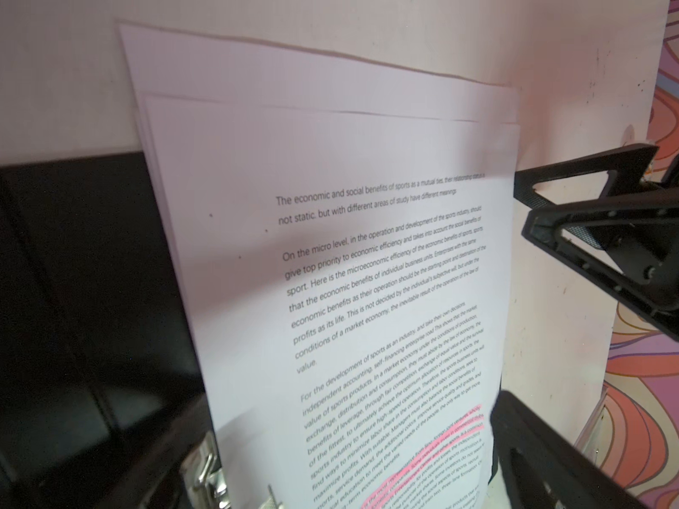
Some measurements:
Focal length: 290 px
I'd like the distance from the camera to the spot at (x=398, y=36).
About 4.9 inches.
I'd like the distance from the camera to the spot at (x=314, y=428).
About 5.1 inches.
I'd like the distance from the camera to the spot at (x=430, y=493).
About 8.1 inches.
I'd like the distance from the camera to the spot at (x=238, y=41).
About 3.5 inches.
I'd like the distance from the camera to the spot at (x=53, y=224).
About 2.8 inches.
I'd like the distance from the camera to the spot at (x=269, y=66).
About 3.7 inches.
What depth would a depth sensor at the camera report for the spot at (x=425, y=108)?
About 5.5 inches.
